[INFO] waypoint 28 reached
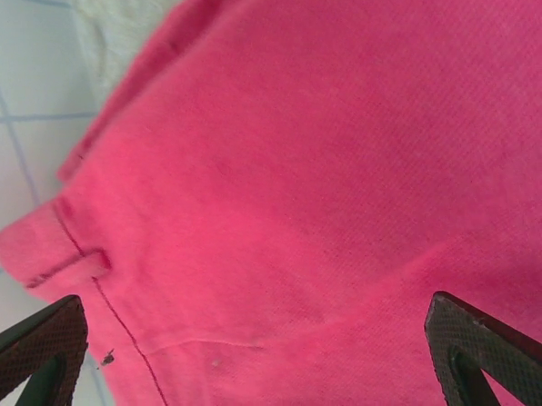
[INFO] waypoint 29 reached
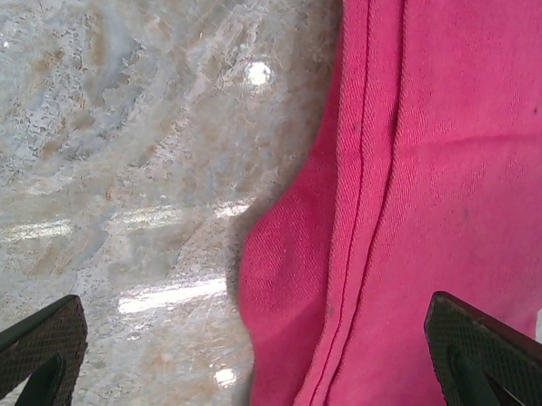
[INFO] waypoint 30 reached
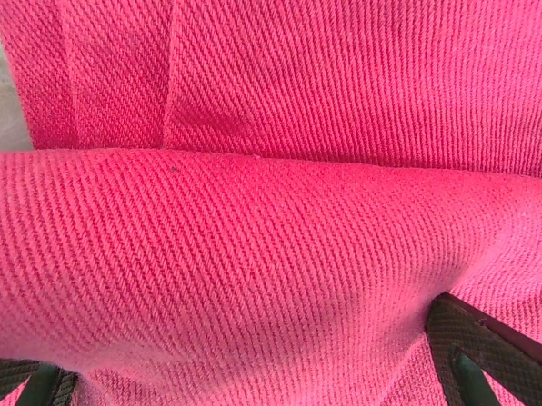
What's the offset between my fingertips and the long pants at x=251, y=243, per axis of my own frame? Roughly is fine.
The end effector reaches the long pants at x=251, y=243 with its fingertips after moving 0 cm left, 3 cm up and 1 cm back.
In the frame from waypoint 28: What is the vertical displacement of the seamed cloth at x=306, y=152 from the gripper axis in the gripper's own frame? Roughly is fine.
In the wrist camera image, the vertical offset of the seamed cloth at x=306, y=152 from the gripper's pointing line is 3 cm up.
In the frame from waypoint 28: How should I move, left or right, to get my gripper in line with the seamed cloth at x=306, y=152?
To grasp the seamed cloth at x=306, y=152, the jaws have to slide right.
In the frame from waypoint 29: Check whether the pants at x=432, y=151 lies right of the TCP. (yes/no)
Yes.
